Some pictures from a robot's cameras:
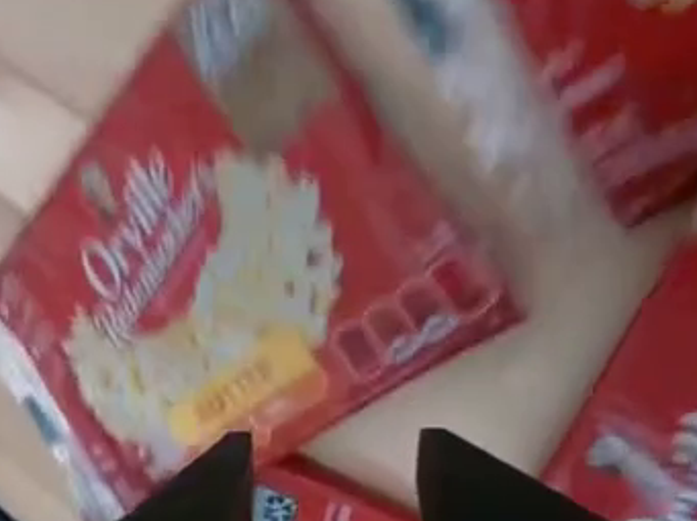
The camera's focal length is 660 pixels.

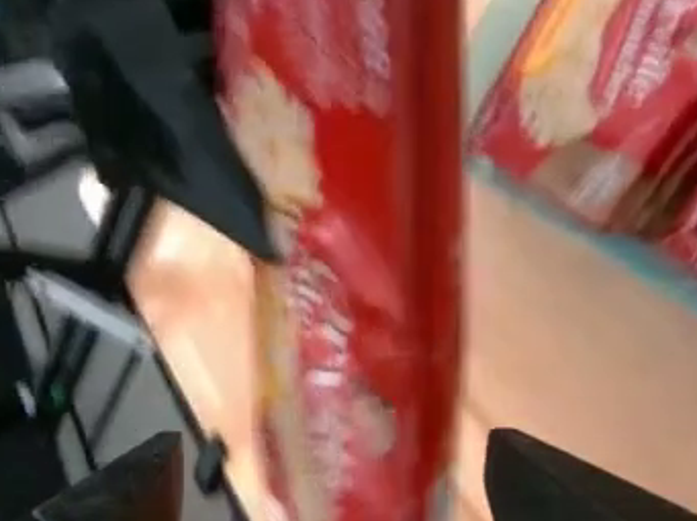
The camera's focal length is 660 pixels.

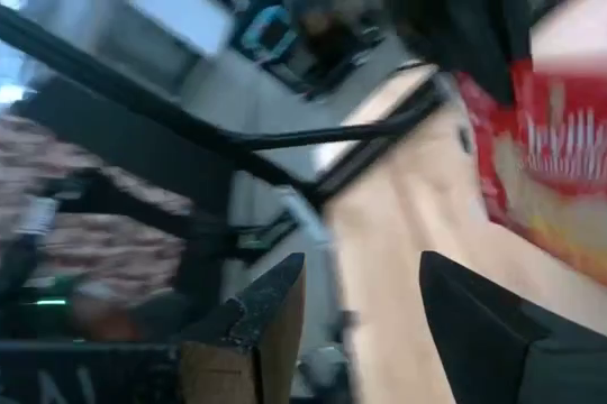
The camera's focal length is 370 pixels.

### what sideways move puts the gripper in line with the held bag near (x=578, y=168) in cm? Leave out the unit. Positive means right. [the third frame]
+10.0

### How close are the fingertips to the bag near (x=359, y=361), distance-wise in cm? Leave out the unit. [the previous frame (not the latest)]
3.5

